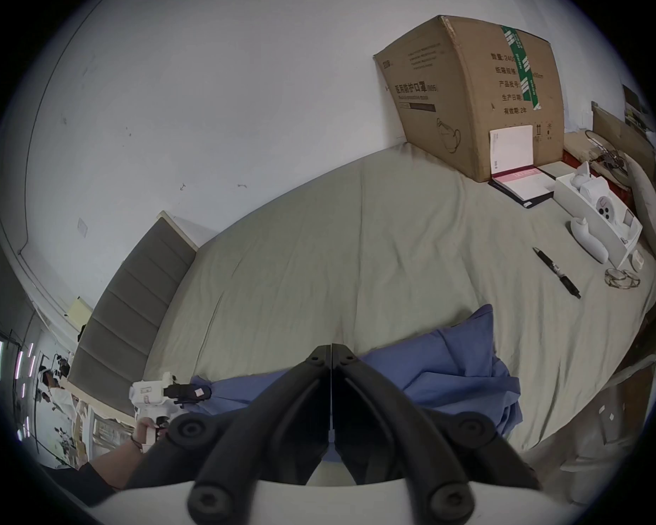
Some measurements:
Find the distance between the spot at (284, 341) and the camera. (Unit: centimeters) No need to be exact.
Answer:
39 cm
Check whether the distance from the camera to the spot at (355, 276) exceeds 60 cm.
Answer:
nope
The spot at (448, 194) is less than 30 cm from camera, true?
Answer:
nope
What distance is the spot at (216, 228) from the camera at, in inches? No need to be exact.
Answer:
47 in
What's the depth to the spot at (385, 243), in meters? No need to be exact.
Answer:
0.46 m
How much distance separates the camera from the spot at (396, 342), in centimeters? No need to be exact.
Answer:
30 cm
